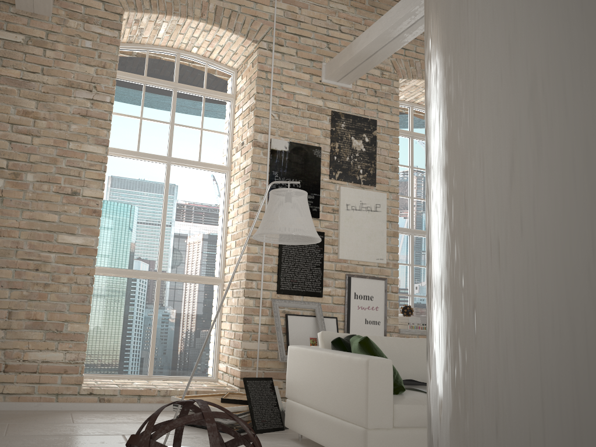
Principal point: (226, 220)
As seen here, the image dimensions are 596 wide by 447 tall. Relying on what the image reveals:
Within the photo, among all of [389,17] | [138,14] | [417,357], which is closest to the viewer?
[417,357]

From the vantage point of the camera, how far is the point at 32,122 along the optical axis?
4.64 m

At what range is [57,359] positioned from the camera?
440 centimetres

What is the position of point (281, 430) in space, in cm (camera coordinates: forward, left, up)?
(408, -43, -165)

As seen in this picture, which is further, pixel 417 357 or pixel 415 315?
pixel 415 315

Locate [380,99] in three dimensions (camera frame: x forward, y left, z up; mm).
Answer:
(5948, -1771, 1387)

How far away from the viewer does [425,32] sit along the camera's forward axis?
0.74 feet

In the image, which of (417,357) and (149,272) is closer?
(417,357)

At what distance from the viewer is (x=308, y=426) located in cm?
354

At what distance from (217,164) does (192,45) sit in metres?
1.36

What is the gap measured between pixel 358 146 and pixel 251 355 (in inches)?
101

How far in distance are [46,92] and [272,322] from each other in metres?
3.03

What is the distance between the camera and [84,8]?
4.96 metres

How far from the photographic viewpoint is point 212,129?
596cm

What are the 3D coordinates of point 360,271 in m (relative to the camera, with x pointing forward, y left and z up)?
(5.51, -1.42, -0.54)

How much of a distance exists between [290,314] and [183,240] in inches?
55.2

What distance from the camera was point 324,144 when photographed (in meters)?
5.61

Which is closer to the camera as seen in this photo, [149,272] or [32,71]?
[32,71]

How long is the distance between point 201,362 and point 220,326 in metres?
0.42

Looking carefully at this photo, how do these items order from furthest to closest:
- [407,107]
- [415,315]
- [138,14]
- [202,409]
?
1. [407,107]
2. [415,315]
3. [138,14]
4. [202,409]

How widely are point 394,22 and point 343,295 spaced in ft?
8.76

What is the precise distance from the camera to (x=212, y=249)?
18.8ft

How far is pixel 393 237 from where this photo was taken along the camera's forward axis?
18.8 ft
